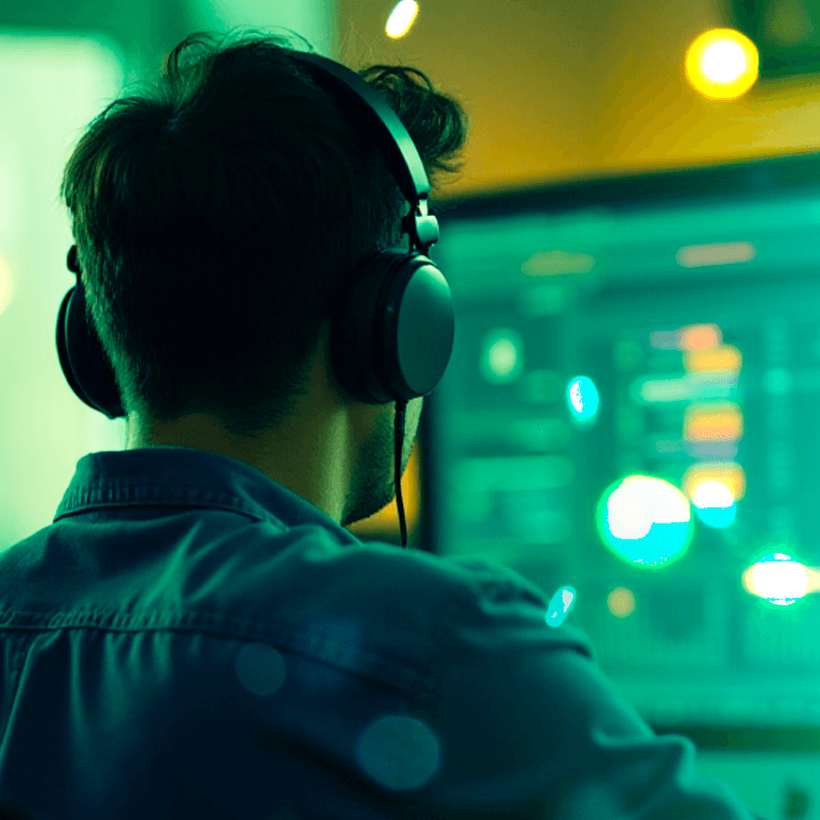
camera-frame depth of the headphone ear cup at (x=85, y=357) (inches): 32.8
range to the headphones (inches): 28.5
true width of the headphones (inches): 7.6
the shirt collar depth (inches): 26.6
